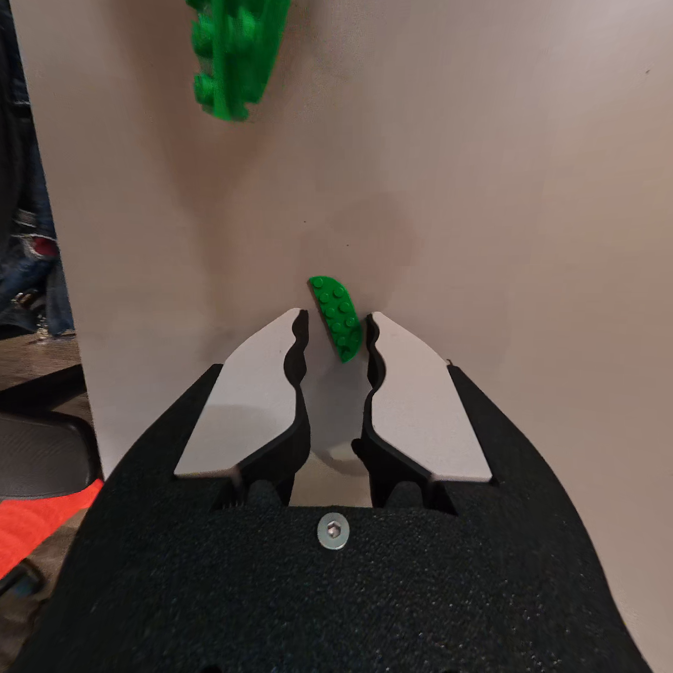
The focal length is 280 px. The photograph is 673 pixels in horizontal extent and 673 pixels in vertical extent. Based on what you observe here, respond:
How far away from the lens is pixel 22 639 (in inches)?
61.68

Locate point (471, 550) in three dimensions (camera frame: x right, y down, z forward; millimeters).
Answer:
(23, 36, 47)

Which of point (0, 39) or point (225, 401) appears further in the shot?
point (0, 39)

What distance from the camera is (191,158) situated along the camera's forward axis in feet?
0.462

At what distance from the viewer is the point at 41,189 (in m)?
0.258

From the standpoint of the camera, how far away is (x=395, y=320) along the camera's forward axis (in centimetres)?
14.5

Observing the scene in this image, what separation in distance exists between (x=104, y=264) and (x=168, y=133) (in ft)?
0.265

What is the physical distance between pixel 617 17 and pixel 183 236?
20.3 cm

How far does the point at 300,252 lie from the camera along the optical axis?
0.144 meters

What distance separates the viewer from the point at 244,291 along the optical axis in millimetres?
154

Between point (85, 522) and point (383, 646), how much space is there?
57 mm

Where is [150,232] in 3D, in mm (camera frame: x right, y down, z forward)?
(-101, -57, 154)

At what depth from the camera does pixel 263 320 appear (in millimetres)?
156

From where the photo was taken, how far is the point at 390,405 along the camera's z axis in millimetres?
79

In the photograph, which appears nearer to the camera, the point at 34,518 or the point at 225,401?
the point at 225,401

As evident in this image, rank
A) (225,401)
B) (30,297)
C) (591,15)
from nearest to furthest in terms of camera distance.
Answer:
(225,401)
(591,15)
(30,297)

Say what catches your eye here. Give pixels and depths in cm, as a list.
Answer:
- small green half-round plate [338,320]: 14.6 cm

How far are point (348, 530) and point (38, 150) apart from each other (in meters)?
0.386
